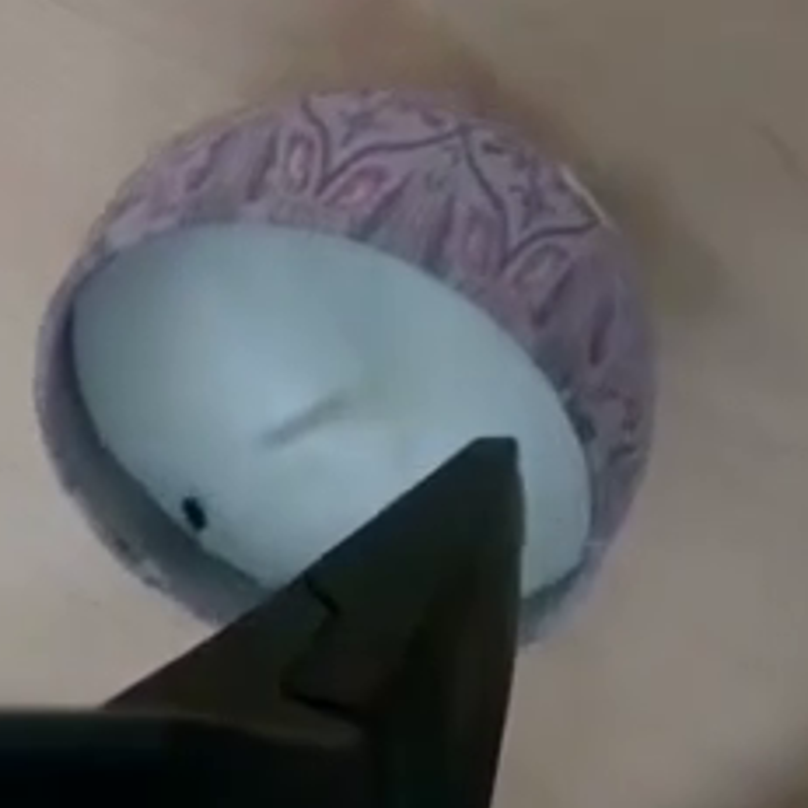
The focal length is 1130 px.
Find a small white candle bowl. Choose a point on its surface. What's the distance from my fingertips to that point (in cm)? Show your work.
Where the fingertips would meet: at (665, 483), depth ≈ 10.9 cm
Small white candle bowl: at (348, 302), depth ≈ 10.7 cm
Forward = object depth - fingertip depth = 10.7 - 10.9 = -0.2 cm
Right of the fingertips ≈ -3.0 cm
Down from the fingertips ≈ -1.7 cm
Distance = sqrt(forward^2 + right^2 + down^2) = sqrt((-0.2)^2 + (-3.0)^2 + (-1.7)^2) = 3.5 cm
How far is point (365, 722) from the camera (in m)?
0.057
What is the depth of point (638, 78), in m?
0.125
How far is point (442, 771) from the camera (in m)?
0.073
